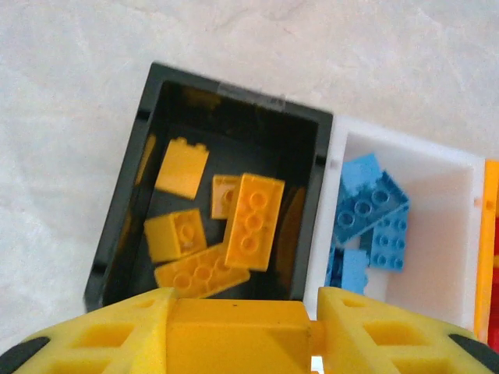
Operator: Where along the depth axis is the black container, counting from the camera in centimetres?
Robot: ~23.5 cm
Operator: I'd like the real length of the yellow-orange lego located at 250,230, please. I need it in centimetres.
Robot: ~6.4 cm
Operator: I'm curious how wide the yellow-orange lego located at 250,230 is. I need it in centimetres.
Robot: ~3.3 cm
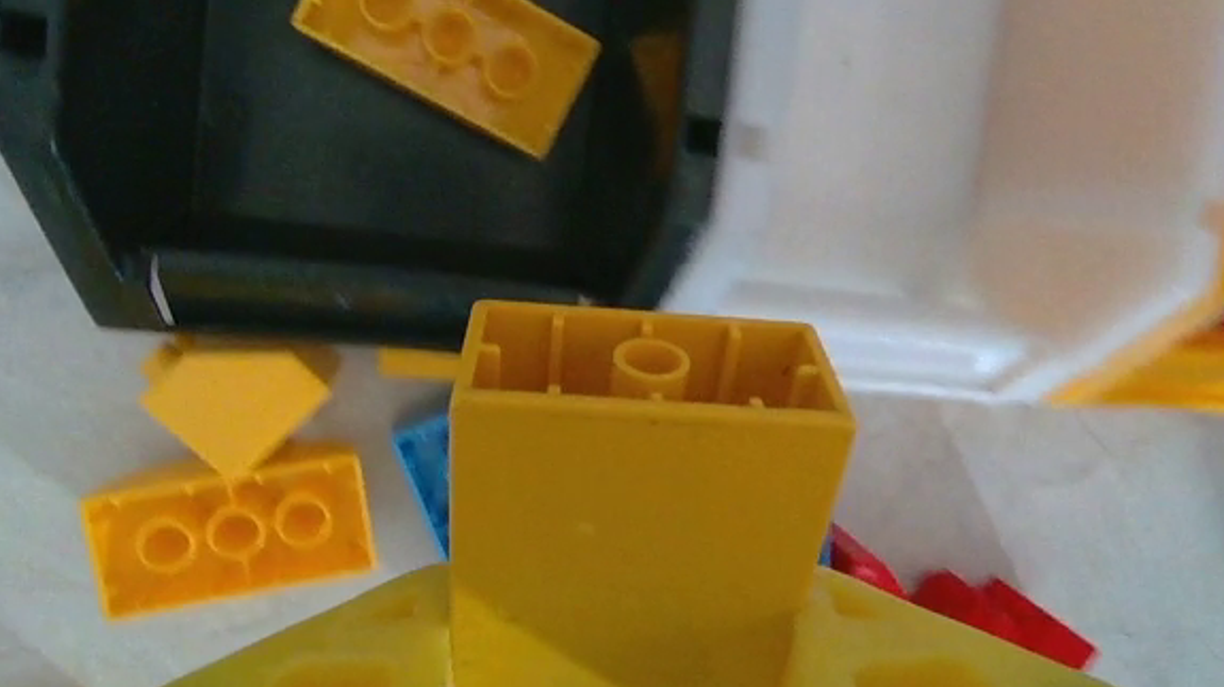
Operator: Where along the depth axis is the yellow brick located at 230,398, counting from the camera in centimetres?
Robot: ~18.9 cm
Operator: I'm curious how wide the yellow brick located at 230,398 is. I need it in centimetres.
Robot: ~3.7 cm
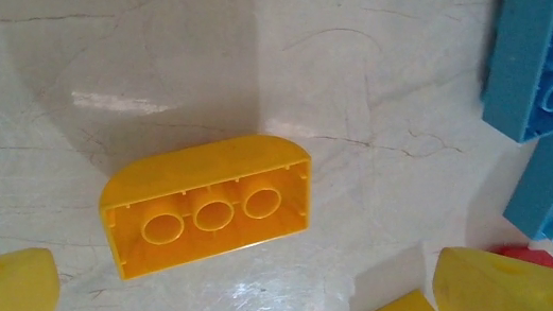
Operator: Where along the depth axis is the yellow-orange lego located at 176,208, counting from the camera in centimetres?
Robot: ~12.6 cm
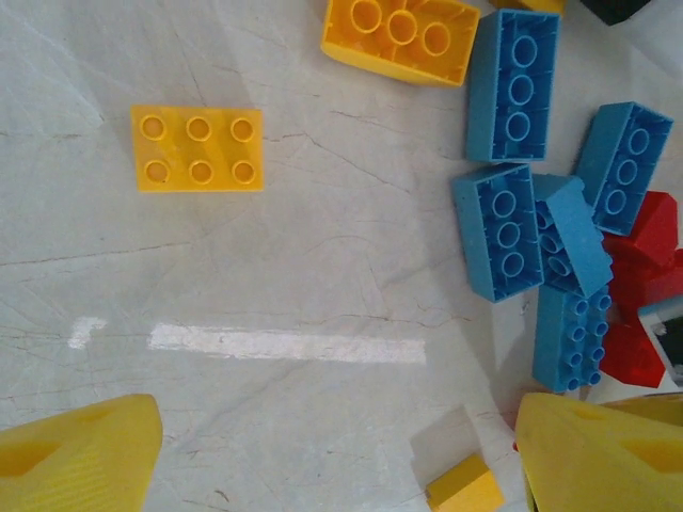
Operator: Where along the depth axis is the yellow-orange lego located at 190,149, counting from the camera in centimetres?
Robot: ~15.8 cm
